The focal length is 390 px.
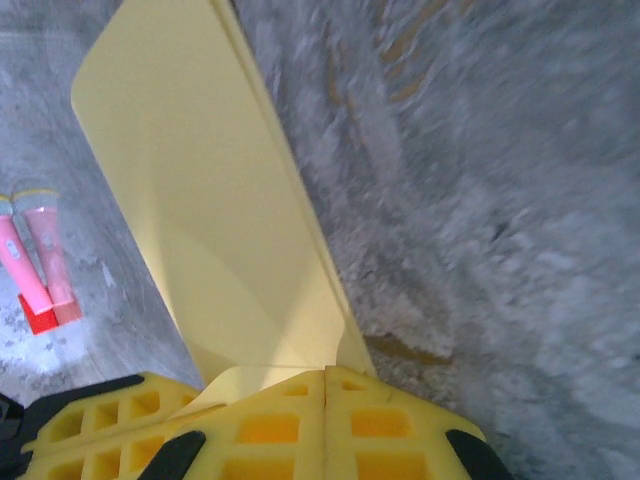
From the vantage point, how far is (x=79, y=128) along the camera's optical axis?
187 mm

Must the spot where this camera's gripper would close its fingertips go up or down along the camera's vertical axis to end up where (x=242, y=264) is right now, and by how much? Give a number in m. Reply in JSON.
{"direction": "up", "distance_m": 0.029}

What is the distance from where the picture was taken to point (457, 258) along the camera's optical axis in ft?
0.198

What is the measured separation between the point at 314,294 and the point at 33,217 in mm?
443

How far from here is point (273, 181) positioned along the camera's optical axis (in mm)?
85

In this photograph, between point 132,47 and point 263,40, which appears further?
point 132,47

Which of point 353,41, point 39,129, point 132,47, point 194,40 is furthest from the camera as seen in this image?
point 39,129

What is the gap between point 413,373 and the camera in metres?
0.075

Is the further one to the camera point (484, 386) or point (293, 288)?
point (293, 288)

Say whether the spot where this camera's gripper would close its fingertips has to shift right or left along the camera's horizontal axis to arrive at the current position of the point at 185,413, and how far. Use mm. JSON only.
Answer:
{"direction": "left", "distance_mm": 47}

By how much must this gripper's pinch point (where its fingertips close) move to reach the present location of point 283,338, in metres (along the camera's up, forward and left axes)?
(0.010, 0.009, 0.011)

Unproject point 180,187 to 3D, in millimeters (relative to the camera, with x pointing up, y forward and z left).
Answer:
(16, 116, 42)

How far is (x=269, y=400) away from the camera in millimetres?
75

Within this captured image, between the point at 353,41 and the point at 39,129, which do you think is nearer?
the point at 353,41

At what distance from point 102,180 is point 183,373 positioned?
0.100m

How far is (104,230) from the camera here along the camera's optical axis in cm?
21.0

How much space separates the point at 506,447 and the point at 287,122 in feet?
0.233

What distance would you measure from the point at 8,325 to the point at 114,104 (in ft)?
2.229

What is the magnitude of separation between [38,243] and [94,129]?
1.226 ft

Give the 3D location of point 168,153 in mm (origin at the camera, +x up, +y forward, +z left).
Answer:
(26, 114, 45)

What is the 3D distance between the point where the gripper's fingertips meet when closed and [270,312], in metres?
0.024

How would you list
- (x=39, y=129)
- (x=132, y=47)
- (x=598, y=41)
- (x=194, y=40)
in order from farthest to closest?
(x=39, y=129) > (x=132, y=47) > (x=194, y=40) > (x=598, y=41)

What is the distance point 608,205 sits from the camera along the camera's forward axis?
0.145 ft

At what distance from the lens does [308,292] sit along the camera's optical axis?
89mm

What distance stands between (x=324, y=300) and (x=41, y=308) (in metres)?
0.556

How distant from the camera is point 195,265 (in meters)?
0.126

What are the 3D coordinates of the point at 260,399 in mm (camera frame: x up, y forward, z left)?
(-31, 75, 12)
